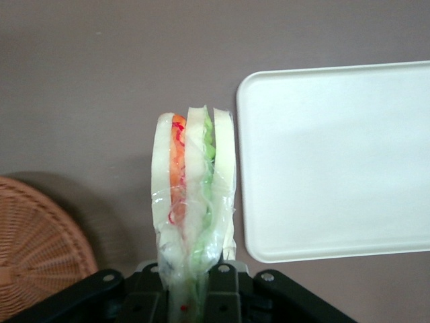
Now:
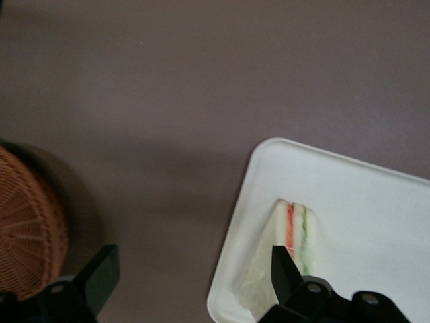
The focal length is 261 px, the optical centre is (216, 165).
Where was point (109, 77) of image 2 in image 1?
[77, 75]
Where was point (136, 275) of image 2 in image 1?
hidden
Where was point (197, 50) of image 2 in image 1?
[153, 23]
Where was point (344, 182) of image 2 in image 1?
[321, 91]
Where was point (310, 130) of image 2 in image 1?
[277, 58]
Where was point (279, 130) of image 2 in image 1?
[251, 67]
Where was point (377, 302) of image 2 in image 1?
on the gripper
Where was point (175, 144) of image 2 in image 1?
hidden
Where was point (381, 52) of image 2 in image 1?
out of view
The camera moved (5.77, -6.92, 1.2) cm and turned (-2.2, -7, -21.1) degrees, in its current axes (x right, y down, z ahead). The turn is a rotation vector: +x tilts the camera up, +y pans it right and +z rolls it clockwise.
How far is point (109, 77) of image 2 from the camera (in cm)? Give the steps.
In image 1: (77, 75)
Lens distortion: small
Corrected for the turn = (77, 75) rotated by (2.2, 7, 21.1) degrees = (154, 31)
Shift in y = 31 - 77 = -46 px
Pixels from centre = 31 - 165 = -134 px
Depth = (focal length · move down - pixels from centre · move ahead) / shift = (261 · (-6.92) - (-134) · 1.2) / (-46) = (-1806.12 - (-160.8)) / (-46) = -1645.32 / (-46) = 35.8 cm
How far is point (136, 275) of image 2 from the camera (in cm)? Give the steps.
In image 1: hidden, so can't triangulate
Estimated depth ≈ 37.8 cm
